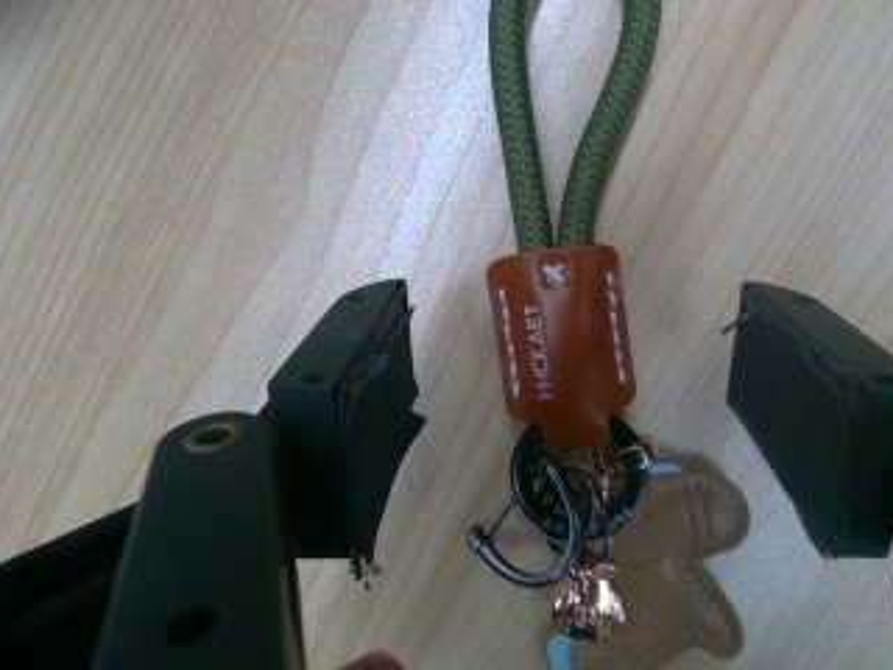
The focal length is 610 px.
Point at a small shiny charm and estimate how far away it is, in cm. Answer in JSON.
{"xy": [587, 607], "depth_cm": 12.9}
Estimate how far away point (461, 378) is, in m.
0.129
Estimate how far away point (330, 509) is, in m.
0.077
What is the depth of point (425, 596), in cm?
13.5
